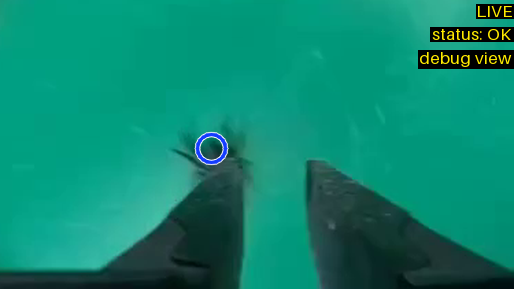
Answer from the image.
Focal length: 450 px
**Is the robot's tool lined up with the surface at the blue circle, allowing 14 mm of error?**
nope

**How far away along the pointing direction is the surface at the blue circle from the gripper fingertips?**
approx. 59 mm

